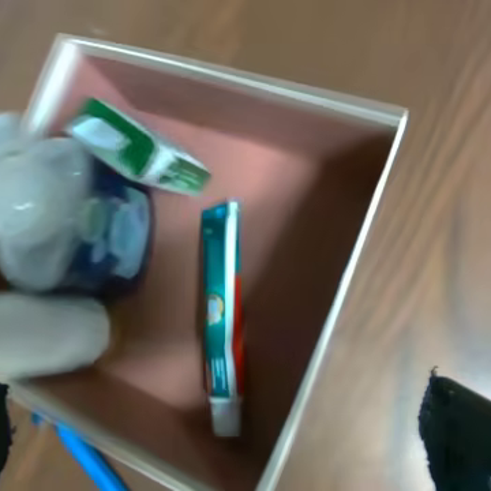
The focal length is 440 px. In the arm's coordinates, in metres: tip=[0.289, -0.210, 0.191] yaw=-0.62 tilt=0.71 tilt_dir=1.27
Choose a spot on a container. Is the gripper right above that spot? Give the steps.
Container: pixel (292, 142)
Going straight down, the gripper lands at: (286, 362)
Gap right in the picture ≈ 0.012 m
Gap up in the picture ≈ 0.134 m
Picture right, in the arm's axes = (cos(yaw), sin(yaw)) = (cos(-0.62), sin(-0.62)) = (0.814, -0.581)
Picture up, in the arm's axes = (-sin(yaw), cos(yaw)) = (0.581, 0.814)
Move = gap right * picture right + gap up * picture up = 0.012 * (0.814, -0.581) + 0.134 * (0.581, 0.814) = (0.088, 0.102) m
New position = tip + move = (0.289, -0.210) + (0.088, 0.102) = (0.377, -0.108) m
Distance to move = sqrt(0.088^2 + 0.102^2) = 0.135 m
Lined up (within 0.02 m)? 0.135 >= 0.02, so no
